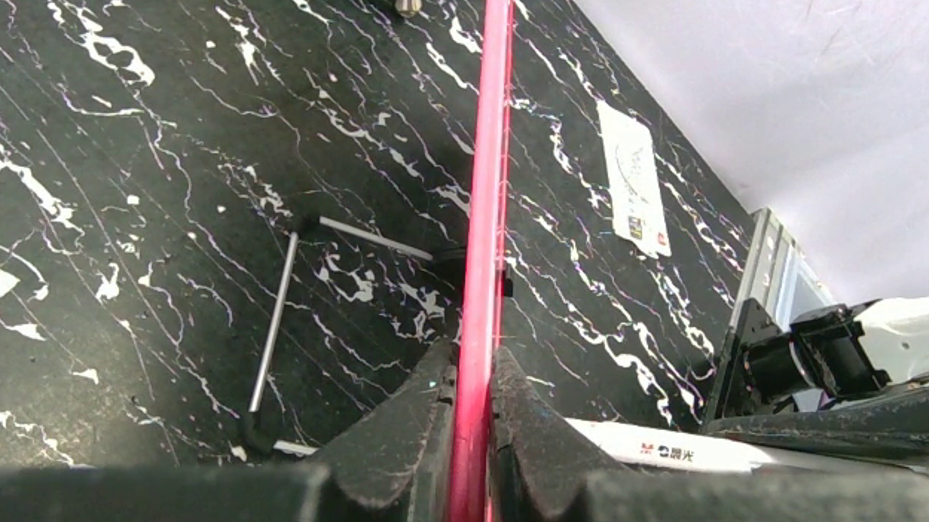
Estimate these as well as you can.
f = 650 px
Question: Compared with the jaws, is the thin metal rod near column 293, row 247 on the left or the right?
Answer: left

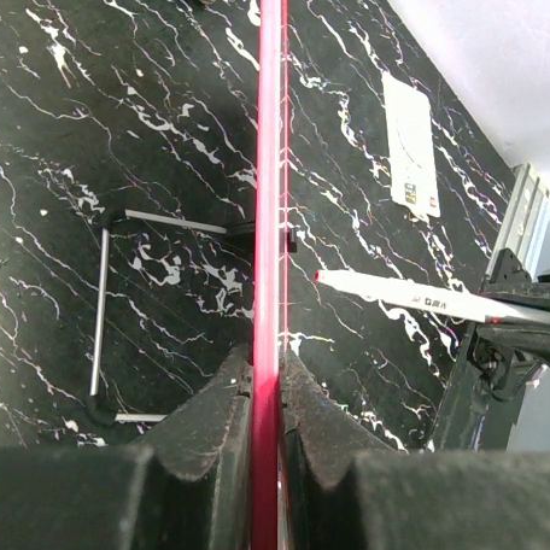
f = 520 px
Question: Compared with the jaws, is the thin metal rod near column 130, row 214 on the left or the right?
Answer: left

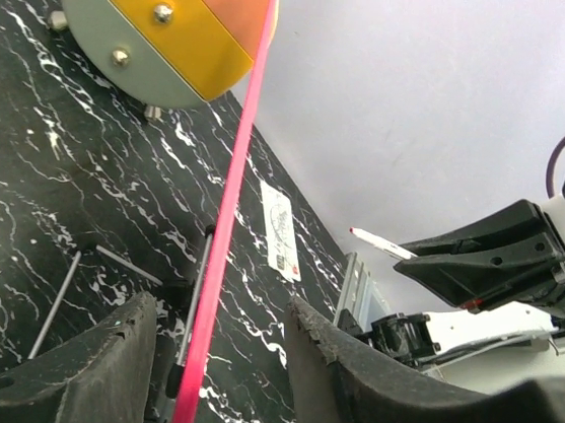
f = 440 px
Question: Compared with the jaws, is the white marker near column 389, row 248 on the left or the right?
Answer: right

